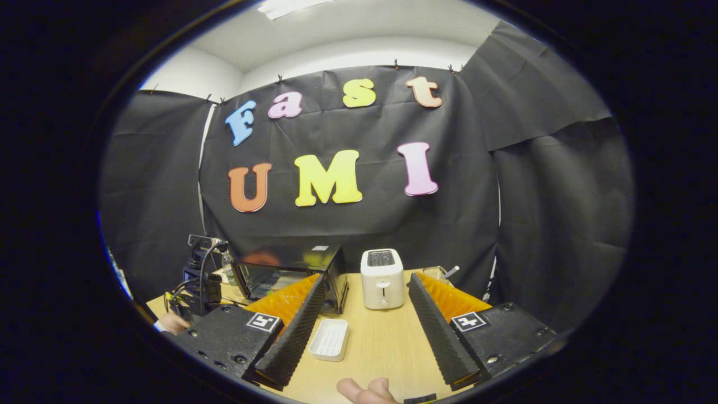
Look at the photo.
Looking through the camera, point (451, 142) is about 31.4 inches away.
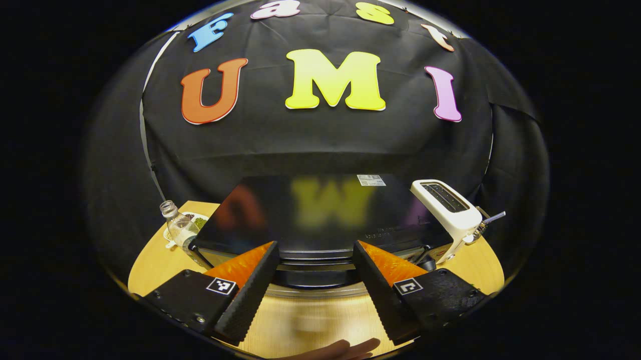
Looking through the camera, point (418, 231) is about 5.8 inches away.
